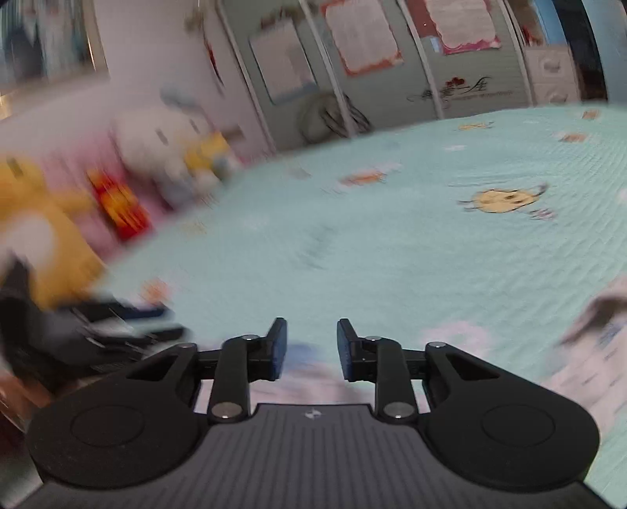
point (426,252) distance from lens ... 30 centimetres
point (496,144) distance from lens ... 51 centimetres
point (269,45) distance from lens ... 185 centimetres
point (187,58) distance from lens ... 157 centimetres
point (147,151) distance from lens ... 101 centimetres
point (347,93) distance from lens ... 190 centimetres
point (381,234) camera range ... 37 centimetres
